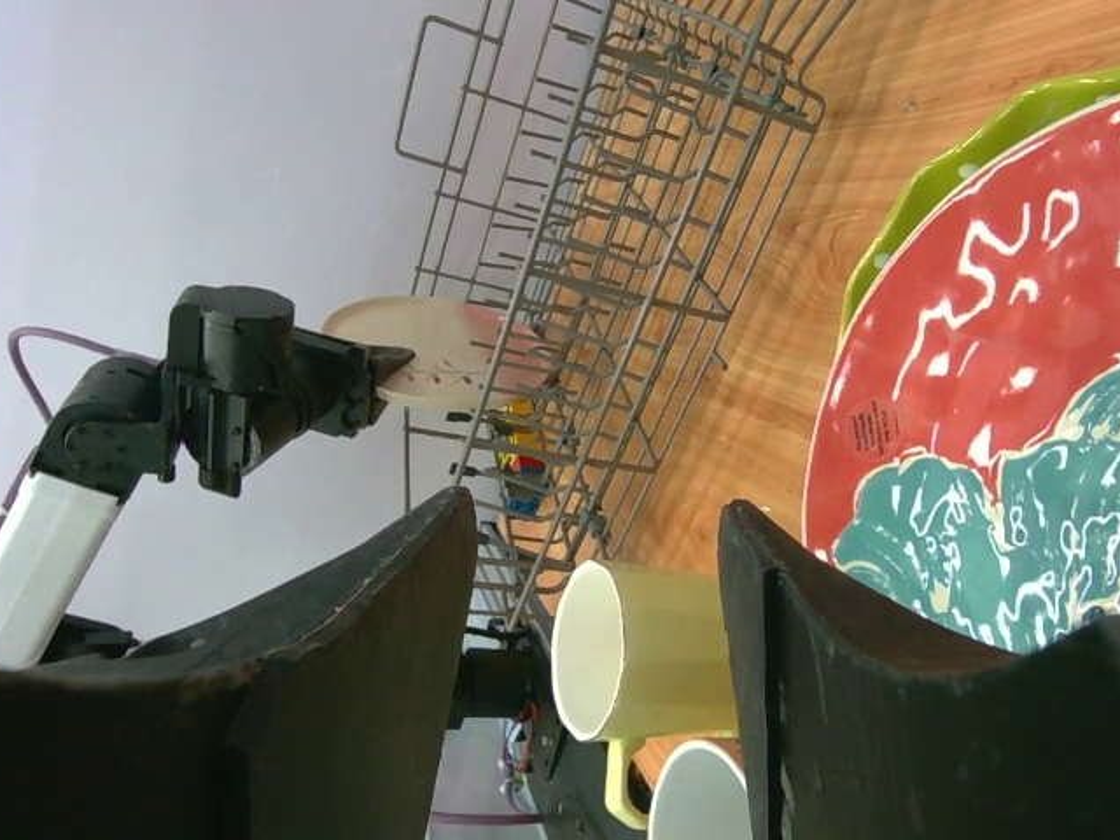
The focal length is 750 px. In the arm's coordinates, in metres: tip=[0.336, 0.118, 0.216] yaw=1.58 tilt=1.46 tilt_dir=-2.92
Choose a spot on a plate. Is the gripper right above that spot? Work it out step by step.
Plate: at (1087, 459)
Going straight down, the gripper lands at: (1071, 587)
Offset right in the picture ~ 0.014 m
Offset up in the picture ~ 0.034 m
Picture right, in the arm's axes = (cos(yaw), sin(yaw)) = (cos(1.58), sin(1.58)) = (-0.009, 1.000)
Picture up, in the arm's axes = (-sin(yaw), cos(yaw)) = (-1.000, -0.009)
Move = offset right * picture right + offset up * picture up = 0.014 * (-0.009, 1.000) + 0.034 * (-1.000, -0.009) = (-0.034, 0.014) m
New position = tip + move = (0.336, 0.118) + (-0.034, 0.014) = (0.302, 0.132) m
Distance to move = sqrt((-0.034)**2 + 0.014**2) = 0.037 m
Lined up (within 0.02 m)? 0.037 >= 0.02, so no
